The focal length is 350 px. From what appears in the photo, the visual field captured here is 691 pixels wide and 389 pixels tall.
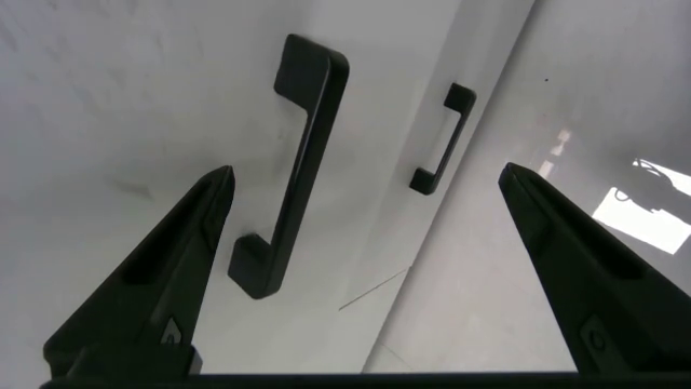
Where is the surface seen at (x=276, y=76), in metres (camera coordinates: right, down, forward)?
(-0.027, -0.050, 0.140)

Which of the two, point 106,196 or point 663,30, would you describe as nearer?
point 106,196

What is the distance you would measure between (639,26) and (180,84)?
47.7cm

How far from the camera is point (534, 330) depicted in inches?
18.23

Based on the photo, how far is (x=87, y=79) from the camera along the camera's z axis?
9.3 centimetres

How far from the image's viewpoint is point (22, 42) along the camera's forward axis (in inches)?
3.21

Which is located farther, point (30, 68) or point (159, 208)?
point (159, 208)

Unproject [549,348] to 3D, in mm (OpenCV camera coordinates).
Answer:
(265, 189, 454)

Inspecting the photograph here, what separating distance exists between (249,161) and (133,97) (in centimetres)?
5.4

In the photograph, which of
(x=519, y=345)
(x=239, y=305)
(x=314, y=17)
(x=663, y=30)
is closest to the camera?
(x=314, y=17)

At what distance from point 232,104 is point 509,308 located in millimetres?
476

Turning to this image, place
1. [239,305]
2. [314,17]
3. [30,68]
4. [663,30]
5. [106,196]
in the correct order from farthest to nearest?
[663,30] → [239,305] → [314,17] → [106,196] → [30,68]

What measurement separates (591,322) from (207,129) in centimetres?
12.8

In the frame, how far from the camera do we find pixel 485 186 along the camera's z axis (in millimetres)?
484

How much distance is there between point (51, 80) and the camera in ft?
0.289

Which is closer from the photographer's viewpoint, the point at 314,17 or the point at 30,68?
the point at 30,68

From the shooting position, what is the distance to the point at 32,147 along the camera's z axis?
0.091 metres

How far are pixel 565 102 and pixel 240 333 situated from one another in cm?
43.7

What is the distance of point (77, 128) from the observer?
96mm

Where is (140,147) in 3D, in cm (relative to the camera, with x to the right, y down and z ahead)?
(-6.4, -1.7, 11.1)

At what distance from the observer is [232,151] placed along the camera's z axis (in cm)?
14.0

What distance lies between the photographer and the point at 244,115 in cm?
13.7

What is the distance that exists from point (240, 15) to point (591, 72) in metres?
0.436
